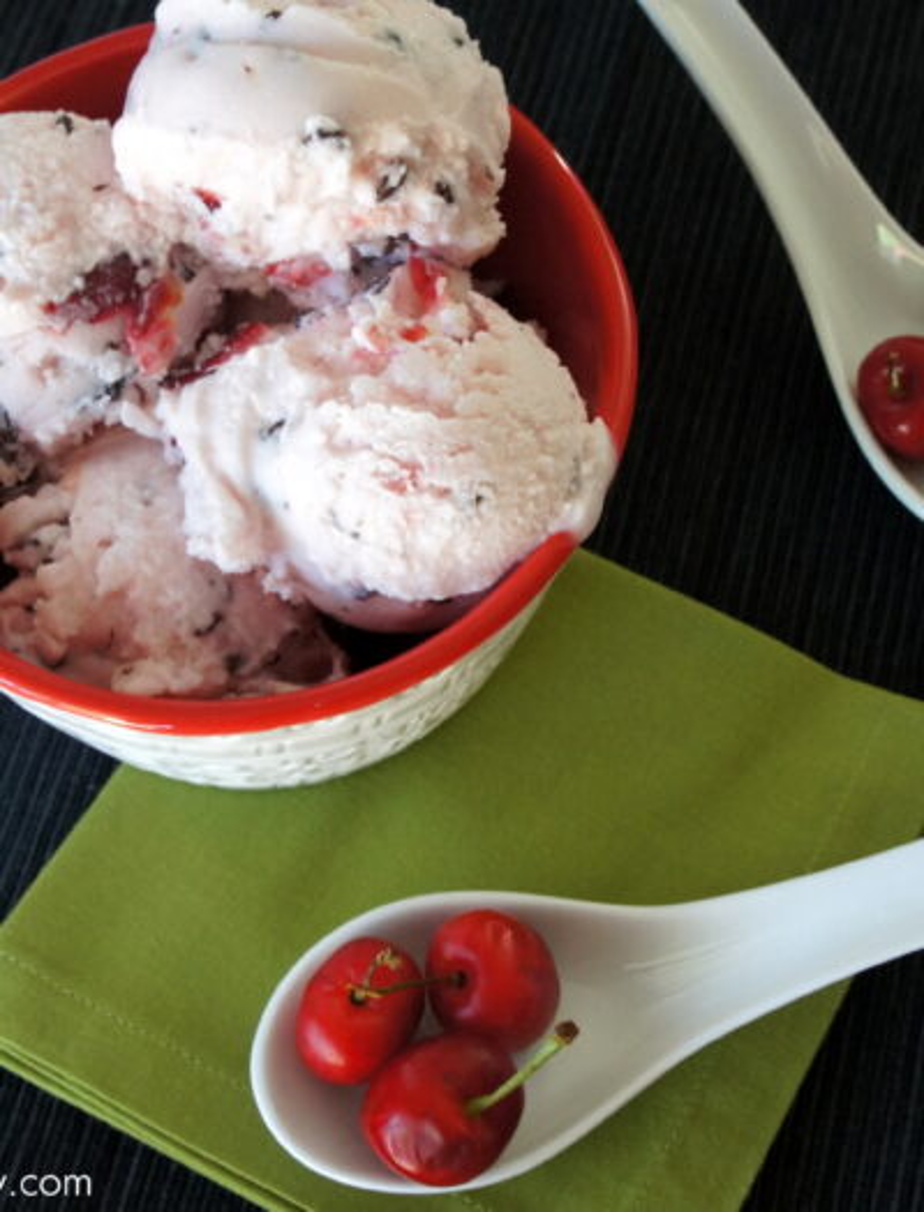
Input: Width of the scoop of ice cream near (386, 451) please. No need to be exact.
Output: 59 millimeters
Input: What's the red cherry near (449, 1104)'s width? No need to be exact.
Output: 21 millimeters
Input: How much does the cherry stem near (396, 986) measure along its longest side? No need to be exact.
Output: 17 millimeters
